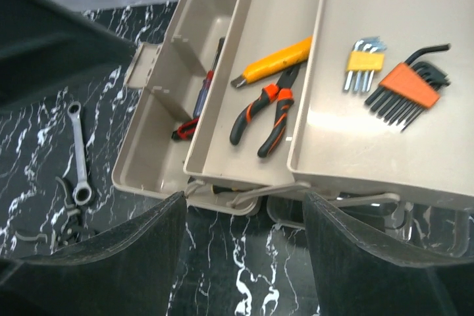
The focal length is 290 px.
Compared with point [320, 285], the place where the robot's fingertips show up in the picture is higher.
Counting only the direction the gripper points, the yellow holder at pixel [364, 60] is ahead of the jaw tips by 18 cm.
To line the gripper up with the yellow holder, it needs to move 13 cm right.
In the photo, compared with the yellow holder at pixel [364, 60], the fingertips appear lower.
